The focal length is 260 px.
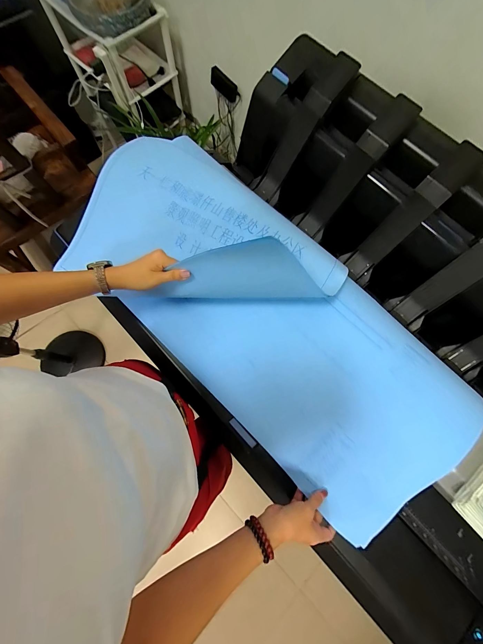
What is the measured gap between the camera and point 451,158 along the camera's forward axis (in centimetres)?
48.4

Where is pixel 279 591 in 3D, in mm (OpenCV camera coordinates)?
(186, 1302, 1314)

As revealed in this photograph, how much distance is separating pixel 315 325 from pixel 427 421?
269mm

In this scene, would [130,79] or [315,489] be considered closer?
[315,489]

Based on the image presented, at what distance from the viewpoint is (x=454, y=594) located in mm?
512

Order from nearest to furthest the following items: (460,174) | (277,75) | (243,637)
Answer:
(460,174) < (277,75) < (243,637)

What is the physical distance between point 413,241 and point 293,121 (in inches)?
15.08

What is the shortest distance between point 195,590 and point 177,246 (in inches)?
23.53

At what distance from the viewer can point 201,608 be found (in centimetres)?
36.1

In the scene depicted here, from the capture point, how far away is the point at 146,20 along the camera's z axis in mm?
866

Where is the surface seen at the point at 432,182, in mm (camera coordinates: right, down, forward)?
(374, -275, 502)

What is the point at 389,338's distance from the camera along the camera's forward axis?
1.709 ft

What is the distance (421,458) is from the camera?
48.9 centimetres

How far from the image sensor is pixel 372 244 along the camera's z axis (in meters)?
0.594

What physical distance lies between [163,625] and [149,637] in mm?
18

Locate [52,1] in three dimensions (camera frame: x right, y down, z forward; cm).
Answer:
(-83.4, -141.8, 110.7)

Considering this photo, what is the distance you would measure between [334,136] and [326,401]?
0.601 m

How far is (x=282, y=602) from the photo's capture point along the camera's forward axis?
129.4 centimetres

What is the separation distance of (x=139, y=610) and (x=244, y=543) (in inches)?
6.07

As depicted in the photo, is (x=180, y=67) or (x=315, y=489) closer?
(x=315, y=489)

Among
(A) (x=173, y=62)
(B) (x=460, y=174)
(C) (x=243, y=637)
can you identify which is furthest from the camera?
(C) (x=243, y=637)

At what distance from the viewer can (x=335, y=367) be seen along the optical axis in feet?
1.746

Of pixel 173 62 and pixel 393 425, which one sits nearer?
pixel 393 425
